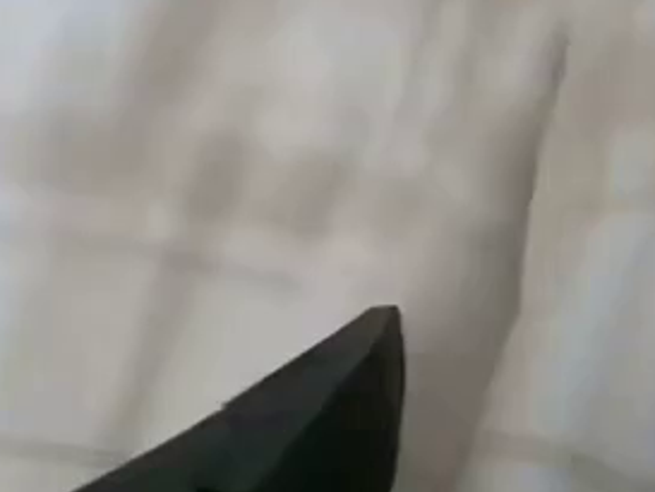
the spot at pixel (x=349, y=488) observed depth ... 3.3 in
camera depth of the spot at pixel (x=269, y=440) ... 2.8 in
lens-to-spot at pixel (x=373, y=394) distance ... 3.5 in
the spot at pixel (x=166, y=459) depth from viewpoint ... 2.7 in
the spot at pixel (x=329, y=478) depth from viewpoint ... 3.0 in
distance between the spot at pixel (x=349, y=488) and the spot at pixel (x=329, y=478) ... 0.3 in
